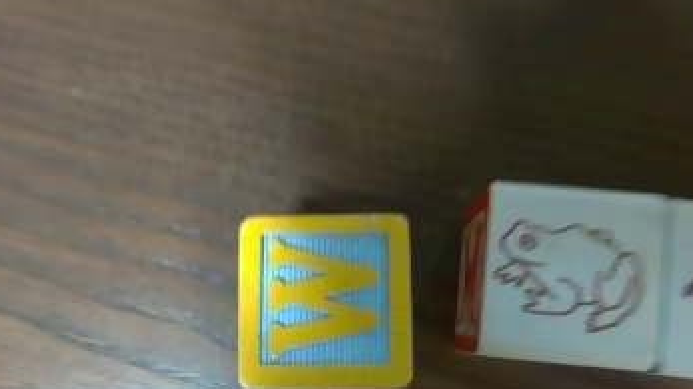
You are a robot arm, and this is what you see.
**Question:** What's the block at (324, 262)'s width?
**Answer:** about 3.0 cm

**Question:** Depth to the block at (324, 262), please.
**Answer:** about 11.3 cm

